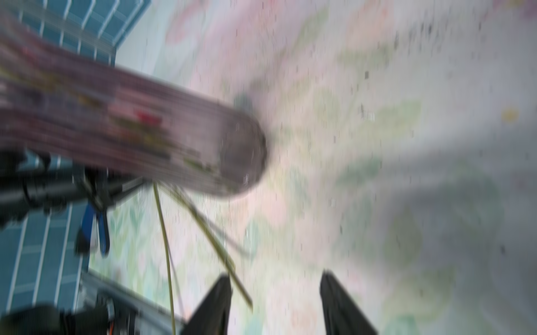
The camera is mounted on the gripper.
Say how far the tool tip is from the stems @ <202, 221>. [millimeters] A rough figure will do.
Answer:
around 212 mm
